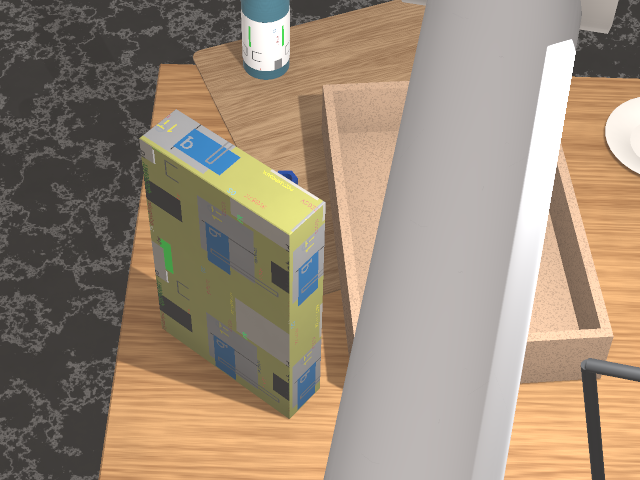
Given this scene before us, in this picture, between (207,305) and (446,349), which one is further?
(207,305)

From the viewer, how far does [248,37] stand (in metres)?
1.672

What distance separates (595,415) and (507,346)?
0.613m

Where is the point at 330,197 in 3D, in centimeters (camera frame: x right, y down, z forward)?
(1.2, -4.9, 158.1)

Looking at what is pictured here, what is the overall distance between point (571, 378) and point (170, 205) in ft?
1.519

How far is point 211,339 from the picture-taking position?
1.408 metres

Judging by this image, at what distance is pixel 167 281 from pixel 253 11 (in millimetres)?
403

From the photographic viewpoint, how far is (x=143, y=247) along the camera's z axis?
5.066 ft

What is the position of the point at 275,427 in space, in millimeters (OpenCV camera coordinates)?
(-45, 190, 1397)

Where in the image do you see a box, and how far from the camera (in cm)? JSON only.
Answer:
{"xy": [236, 260], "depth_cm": 126.8}

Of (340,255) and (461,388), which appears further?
(340,255)

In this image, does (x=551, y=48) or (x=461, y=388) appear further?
(x=551, y=48)

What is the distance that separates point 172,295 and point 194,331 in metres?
0.047

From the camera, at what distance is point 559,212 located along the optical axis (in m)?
1.533

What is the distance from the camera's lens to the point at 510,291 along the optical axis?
598 mm

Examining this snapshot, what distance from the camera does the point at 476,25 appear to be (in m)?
0.636

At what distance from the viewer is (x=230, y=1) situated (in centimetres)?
292.6

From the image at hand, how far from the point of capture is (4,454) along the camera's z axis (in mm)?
2213
